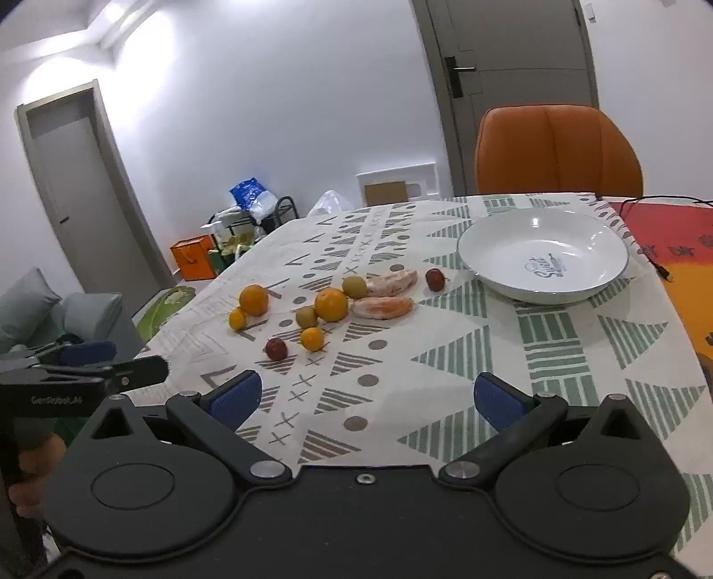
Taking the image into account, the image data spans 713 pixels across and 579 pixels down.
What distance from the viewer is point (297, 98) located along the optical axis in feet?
5.531

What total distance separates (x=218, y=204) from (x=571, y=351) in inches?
98.68

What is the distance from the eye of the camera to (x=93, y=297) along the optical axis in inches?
53.87

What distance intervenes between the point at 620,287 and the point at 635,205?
1.001 feet

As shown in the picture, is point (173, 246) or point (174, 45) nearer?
point (174, 45)

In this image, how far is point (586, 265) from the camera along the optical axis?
1.093ft

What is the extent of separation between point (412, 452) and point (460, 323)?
146mm

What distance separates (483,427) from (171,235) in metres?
3.076

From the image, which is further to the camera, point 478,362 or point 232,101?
point 232,101

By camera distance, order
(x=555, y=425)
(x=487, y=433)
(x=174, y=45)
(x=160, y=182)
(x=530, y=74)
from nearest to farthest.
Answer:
(x=555, y=425) < (x=487, y=433) < (x=530, y=74) < (x=174, y=45) < (x=160, y=182)

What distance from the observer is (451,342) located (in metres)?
0.304

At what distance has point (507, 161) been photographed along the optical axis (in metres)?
0.721

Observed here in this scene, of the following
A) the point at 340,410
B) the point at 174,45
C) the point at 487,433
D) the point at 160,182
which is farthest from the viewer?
the point at 160,182

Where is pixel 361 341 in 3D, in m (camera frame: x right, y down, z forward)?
(-0.005, 0.048, 0.338)

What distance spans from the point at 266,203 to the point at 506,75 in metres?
1.601

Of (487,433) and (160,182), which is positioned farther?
(160,182)

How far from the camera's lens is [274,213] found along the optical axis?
1998mm

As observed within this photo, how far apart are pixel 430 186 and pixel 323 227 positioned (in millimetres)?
1290

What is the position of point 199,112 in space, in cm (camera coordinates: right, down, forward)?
(-116.8, -127.9, 186.4)

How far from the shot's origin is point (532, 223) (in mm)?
410

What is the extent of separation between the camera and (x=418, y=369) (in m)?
0.287

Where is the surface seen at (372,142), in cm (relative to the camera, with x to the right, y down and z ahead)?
(3.3, -85.4, 174.1)

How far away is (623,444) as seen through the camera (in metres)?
0.052
